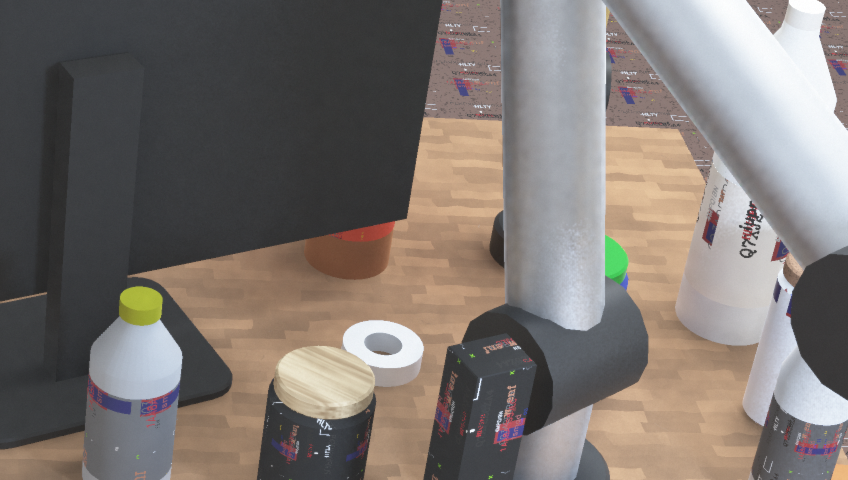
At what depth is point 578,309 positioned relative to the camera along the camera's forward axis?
1.476 meters

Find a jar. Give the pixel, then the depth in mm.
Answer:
[318,417], 1473 mm

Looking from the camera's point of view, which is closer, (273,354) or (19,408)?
(19,408)

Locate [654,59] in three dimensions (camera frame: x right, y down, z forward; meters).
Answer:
(0.146, -0.114, 1.313)

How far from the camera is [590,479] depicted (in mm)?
1570

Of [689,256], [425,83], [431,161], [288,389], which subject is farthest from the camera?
[431,161]

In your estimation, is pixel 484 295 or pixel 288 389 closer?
pixel 288 389

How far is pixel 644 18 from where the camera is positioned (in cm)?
130.8

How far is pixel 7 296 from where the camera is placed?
158.2 centimetres

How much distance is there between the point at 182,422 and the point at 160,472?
0.093 metres

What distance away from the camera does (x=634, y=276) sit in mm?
1888

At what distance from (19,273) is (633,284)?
58.1 cm

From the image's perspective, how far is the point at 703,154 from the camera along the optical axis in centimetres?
372.5

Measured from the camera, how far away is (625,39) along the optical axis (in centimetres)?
407.6

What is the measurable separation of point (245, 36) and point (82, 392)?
305 millimetres

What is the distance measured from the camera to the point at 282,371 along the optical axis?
4.894ft

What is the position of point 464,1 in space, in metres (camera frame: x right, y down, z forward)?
(0.080, -0.474, 4.116)

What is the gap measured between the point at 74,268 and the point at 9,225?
0.194 ft
